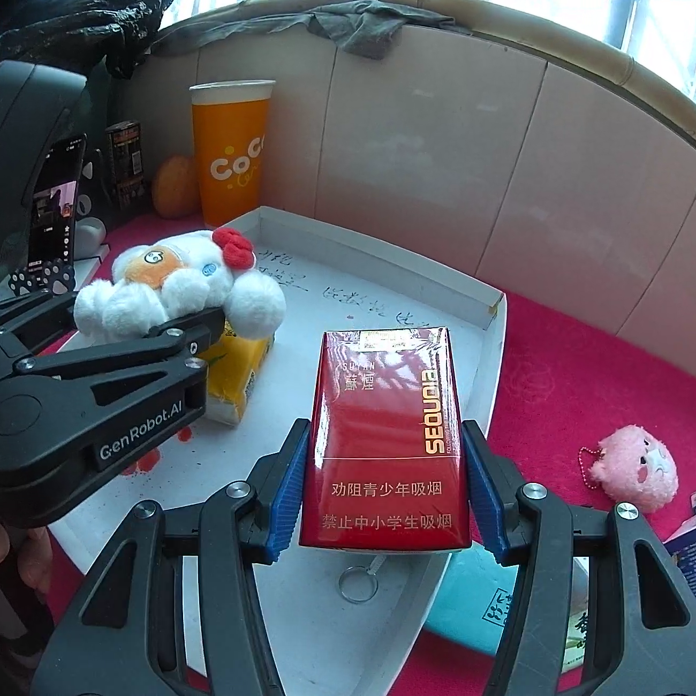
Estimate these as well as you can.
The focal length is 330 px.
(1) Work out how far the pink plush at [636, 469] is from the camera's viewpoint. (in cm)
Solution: 16.2 cm
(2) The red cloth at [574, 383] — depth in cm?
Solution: 26.1 cm
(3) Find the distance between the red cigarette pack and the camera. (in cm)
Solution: 9.8 cm
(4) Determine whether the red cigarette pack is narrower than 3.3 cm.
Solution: no
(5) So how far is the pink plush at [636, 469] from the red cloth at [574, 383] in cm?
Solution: 11.1 cm
